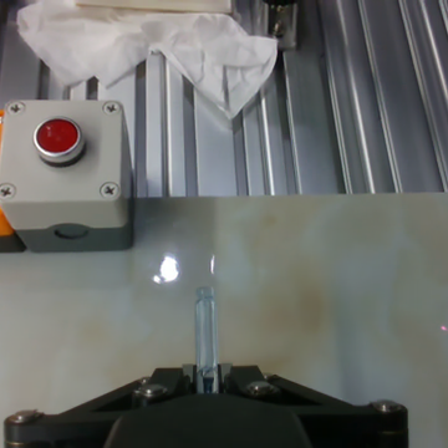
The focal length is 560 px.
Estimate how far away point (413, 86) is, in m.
0.489
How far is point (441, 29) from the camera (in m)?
0.517
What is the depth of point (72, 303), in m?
0.392
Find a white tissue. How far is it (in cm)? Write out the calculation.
Position in the image: (90, 41)
Endpoints: (19, 23), (269, 75)
Apparent size = sqrt((269 - 19)^2 + (75 - 23)^2) = 255 px
Actual size ≈ 21.7 cm
Depth = focal length * actual size / apparent size = 560 * 21.7 / 255 = 47.7 cm
